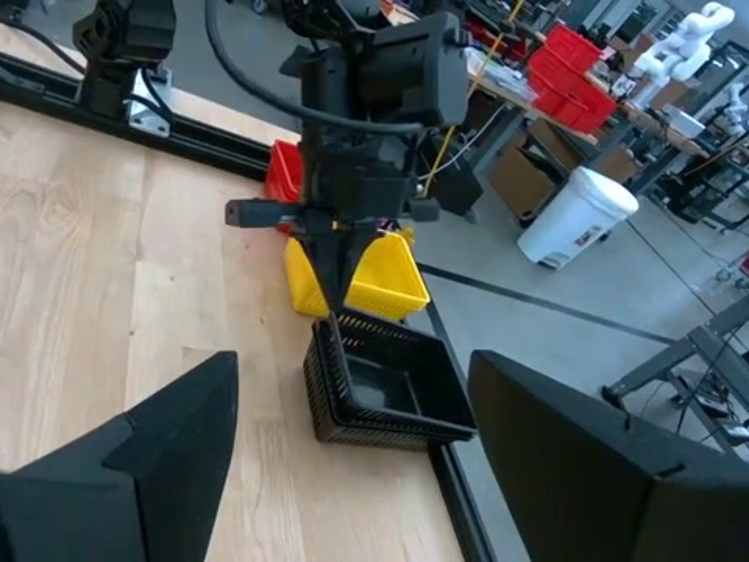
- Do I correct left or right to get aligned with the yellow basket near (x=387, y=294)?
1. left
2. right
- 2
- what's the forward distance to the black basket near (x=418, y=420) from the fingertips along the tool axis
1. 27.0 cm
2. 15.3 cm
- 1
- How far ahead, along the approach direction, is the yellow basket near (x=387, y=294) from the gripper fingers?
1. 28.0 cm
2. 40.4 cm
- 2
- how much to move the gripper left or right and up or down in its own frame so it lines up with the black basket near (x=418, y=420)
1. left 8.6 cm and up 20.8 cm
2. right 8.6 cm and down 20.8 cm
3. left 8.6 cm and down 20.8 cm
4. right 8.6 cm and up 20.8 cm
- 2
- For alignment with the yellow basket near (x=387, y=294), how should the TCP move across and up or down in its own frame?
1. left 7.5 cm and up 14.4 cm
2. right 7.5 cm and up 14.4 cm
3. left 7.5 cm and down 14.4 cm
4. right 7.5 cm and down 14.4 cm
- 4
